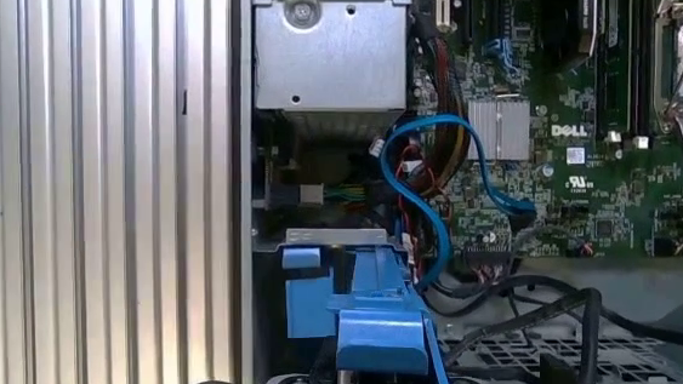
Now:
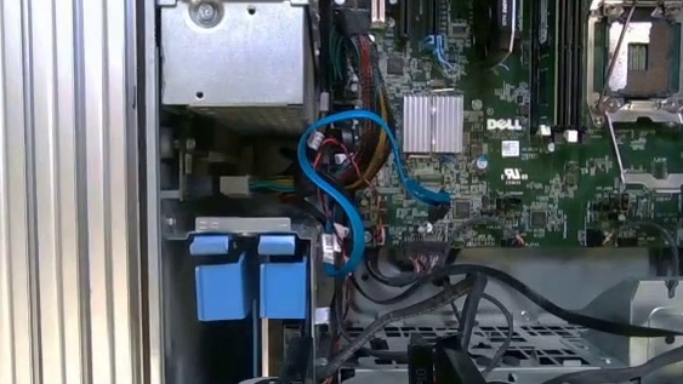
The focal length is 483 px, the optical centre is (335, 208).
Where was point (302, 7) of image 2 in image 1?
[404, 7]
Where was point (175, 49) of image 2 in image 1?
[270, 50]
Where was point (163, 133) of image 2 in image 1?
[252, 139]
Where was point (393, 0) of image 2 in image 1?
[458, 3]
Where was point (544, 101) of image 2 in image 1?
[613, 106]
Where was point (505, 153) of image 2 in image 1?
[570, 160]
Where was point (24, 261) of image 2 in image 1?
[72, 272]
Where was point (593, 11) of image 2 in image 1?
[661, 14]
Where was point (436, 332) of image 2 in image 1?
[501, 346]
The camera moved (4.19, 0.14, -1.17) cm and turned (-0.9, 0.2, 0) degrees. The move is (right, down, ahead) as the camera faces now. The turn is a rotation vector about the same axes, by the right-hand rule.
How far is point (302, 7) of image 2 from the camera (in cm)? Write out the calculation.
In image 1: (404, 7)
Lens distortion: small
Without the rotation = (404, 7) rotated by (0.9, -0.2, 0) degrees = (403, -2)
Shift in x = 403 - 302 = 101 px
Pixels from centre = 403 - 335 = 68 px
Depth = (focal length * move right - pixels from centre * move ahead) / shift = (483 * 4.19 - 68 * (-1.17)) / 101 = (2023.77 - (-79.56)) / 101 = 2103.33 / 101 = 20.8 cm
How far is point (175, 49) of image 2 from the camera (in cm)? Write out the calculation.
In image 1: (270, 50)
Lens distortion: small
Without the rotation = (270, 50) rotated by (0.9, -0.2, 0) degrees = (268, 41)
Shift in x = 268 - 175 = 93 px
Pixels from centre = 268 - 335 = -67 px
Depth = (focal length * move right - pixels from centre * move ahead) / shift = (483 * 4.19 - (-67) * (-1.17)) / 93 = (2023.77 - 78.39) / 93 = 1945.38 / 93 = 20.9 cm
